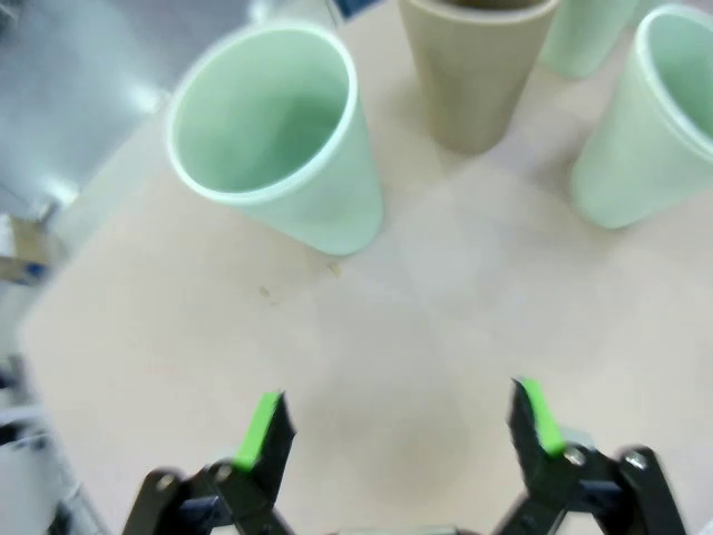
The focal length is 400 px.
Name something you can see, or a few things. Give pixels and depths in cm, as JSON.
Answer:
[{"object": "brown cup", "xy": [478, 67], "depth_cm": 18.0}, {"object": "mint cup", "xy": [280, 138], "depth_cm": 23.6}]

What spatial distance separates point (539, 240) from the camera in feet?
0.93

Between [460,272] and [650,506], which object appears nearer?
[650,506]

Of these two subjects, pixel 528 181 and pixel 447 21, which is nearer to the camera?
pixel 447 21

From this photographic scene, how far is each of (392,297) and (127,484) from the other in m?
0.32

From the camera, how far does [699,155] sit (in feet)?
0.40

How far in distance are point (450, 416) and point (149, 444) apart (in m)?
0.27

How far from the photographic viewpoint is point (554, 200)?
0.931 feet

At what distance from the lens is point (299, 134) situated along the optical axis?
9.53 inches

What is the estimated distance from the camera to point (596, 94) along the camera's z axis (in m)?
0.29

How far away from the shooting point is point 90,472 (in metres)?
0.33

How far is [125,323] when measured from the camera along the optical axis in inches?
13.33

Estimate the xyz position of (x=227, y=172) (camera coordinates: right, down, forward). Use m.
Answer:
(-0.070, -0.055, 0.206)

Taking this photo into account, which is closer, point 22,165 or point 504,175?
point 504,175

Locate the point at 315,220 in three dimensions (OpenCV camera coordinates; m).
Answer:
(-0.021, -0.027, 0.200)

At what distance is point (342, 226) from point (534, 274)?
150mm

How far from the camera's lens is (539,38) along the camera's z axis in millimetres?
162

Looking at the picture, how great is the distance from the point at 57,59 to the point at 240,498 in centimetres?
299.0
